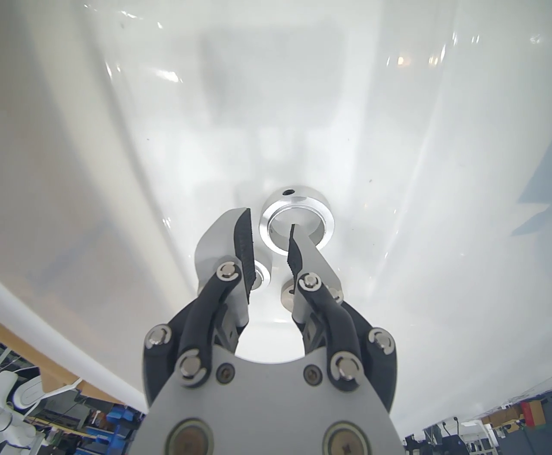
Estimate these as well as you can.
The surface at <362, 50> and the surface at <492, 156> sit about 95 millimetres from each other.
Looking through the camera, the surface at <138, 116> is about 113 millimetres away.
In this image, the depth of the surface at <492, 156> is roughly 108 millimetres.
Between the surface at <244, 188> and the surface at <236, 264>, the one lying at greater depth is the surface at <244, 188>.
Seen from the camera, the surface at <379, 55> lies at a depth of 91 millimetres.
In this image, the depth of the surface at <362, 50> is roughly 90 millimetres.
